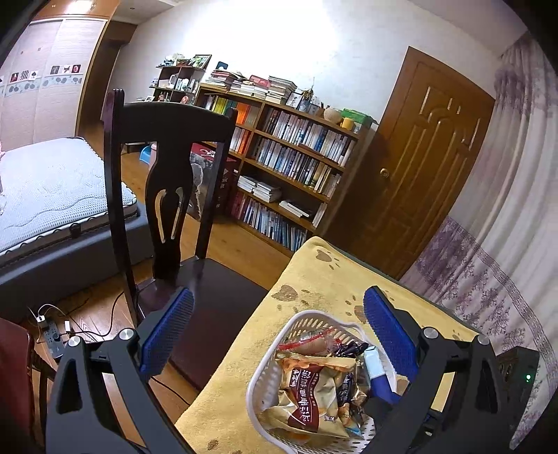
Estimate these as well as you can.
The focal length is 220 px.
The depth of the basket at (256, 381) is 139 mm.
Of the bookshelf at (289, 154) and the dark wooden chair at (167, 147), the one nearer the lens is the dark wooden chair.
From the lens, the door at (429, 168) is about 1307 mm away.
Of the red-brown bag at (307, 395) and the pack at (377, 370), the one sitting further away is the pack.
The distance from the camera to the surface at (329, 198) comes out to 1549 mm.
